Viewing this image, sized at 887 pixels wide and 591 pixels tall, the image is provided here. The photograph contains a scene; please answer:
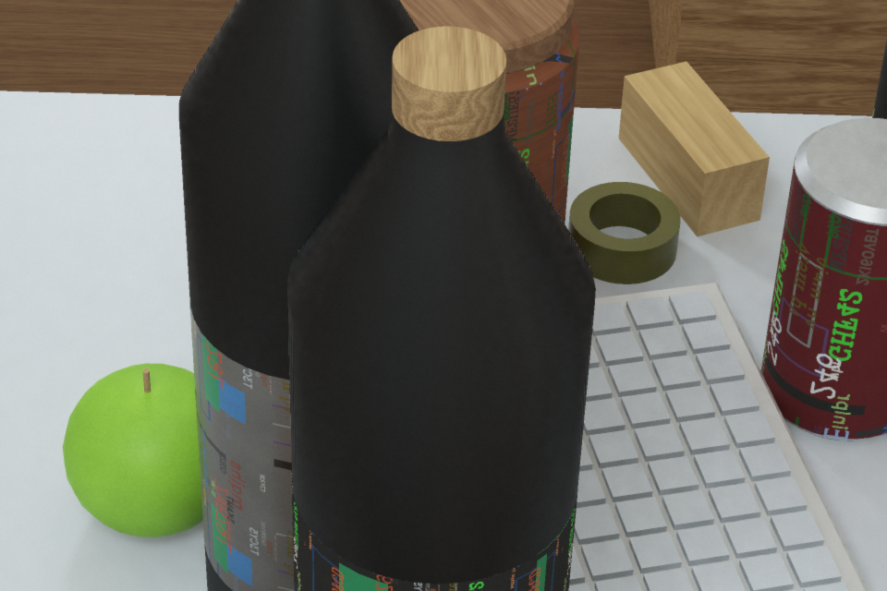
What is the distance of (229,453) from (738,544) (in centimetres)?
21.5

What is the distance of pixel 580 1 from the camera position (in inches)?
109.89

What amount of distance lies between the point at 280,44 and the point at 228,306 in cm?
9.5

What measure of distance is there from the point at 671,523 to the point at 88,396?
9.01 inches

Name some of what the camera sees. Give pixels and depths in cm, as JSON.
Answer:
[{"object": "bottle", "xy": [439, 351], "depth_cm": 61.9}]

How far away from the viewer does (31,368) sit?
96.4cm

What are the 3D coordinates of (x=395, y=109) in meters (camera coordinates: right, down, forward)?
(-0.013, -0.049, 0.607)

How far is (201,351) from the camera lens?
2.487ft

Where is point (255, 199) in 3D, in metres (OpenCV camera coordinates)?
(-0.057, -0.029, 0.691)

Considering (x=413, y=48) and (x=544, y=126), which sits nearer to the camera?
(x=413, y=48)

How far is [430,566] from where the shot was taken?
26.26 inches

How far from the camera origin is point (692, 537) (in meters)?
0.877

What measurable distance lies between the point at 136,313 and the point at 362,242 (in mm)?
388

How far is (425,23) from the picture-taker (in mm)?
909

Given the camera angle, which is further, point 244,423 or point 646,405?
point 646,405

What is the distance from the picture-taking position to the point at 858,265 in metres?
0.879

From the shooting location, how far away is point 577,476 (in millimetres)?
691

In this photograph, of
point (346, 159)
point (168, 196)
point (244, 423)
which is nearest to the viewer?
point (346, 159)
